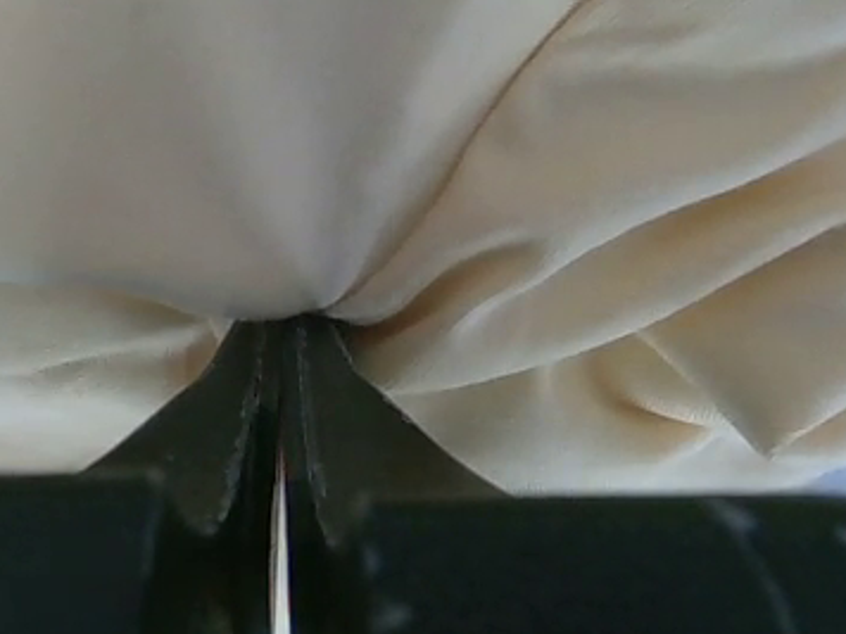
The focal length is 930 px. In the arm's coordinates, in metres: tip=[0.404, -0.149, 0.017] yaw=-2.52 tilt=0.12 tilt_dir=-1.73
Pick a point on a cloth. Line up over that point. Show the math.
Cloth: pixel (27, 5)
Where the gripper would land: (280, 314)
Gap right in the image ≈ -0.028 m
Gap up in the image ≈ 0.061 m
Image right, in the arm's axes = (cos(yaw), sin(yaw)) = (cos(-2.52), sin(-2.52)) = (-0.813, -0.582)
Image up, in the arm's axes = (-sin(yaw), cos(yaw)) = (0.582, -0.813)
Move = gap right × image right + gap up × image up = -0.028 × (-0.813, -0.582) + 0.061 × (0.582, -0.813) = (0.058, -0.033) m
Target = tip + move = (0.404, -0.149) + (0.058, -0.033) = (0.462, -0.182) m
Length of the move = √(0.058² + (-0.033)²) = 0.067 m
Lined up to begin with (within 0.02 m)? 0.067 ≥ 0.02, so no
